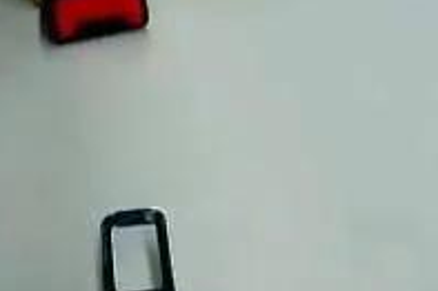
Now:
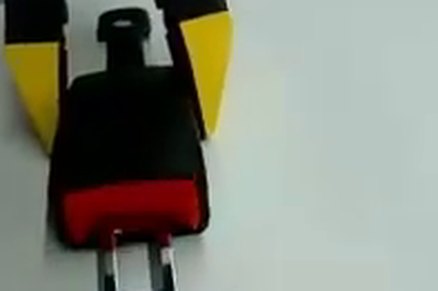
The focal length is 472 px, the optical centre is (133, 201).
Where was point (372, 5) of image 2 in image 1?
out of view
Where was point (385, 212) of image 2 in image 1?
[274, 8]
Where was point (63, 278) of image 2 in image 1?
[53, 55]
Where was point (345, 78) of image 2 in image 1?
out of view
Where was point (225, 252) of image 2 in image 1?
[162, 30]
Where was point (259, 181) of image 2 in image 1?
out of view
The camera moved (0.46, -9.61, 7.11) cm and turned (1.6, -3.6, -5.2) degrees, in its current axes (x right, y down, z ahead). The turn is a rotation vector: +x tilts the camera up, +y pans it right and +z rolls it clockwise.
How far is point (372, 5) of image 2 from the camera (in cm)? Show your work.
In image 1: out of view, so can't triangulate
Depth by eye ≈ 25.5 cm
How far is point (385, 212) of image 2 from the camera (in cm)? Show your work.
In image 1: (274, 8)
Lens distortion: too large to triangulate
Depth by eye ≈ 16.3 cm
